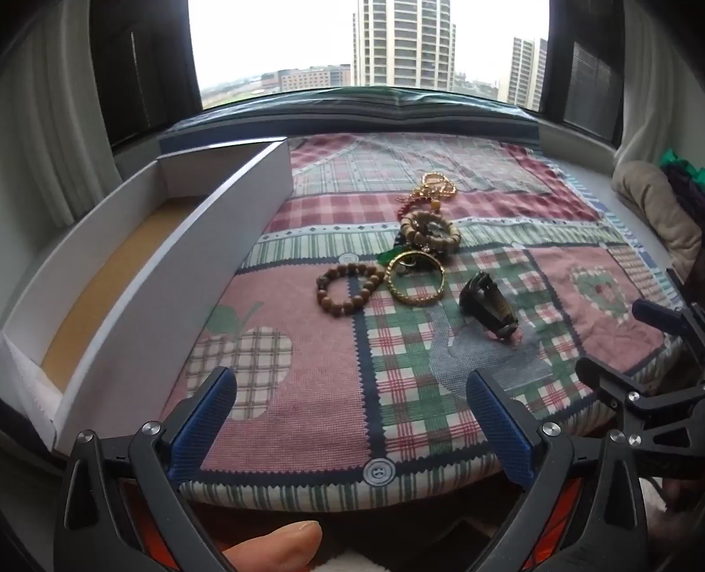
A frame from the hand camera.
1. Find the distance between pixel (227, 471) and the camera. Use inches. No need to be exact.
around 6 inches
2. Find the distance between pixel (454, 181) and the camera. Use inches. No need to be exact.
around 19 inches
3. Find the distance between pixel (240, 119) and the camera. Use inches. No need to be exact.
around 24 inches
